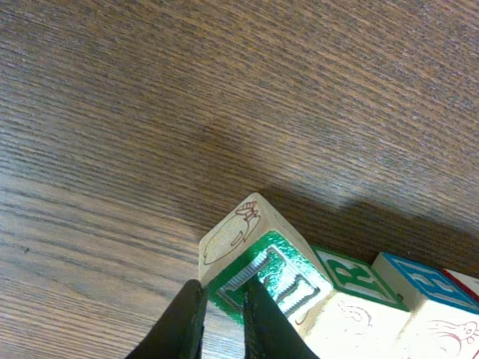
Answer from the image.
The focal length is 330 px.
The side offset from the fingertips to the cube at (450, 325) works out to 8 centimetres to the right.
